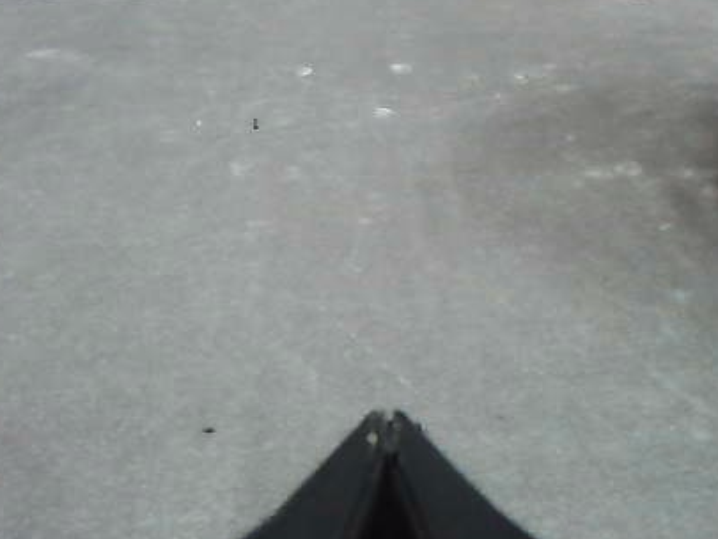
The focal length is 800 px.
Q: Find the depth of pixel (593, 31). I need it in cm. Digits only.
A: 59.2
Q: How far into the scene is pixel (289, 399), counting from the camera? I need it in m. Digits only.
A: 0.289
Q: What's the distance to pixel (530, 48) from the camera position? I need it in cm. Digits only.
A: 56.7
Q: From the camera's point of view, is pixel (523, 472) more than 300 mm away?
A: No
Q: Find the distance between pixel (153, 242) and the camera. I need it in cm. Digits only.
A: 37.4
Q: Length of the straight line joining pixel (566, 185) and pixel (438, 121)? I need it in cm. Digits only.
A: 9.8
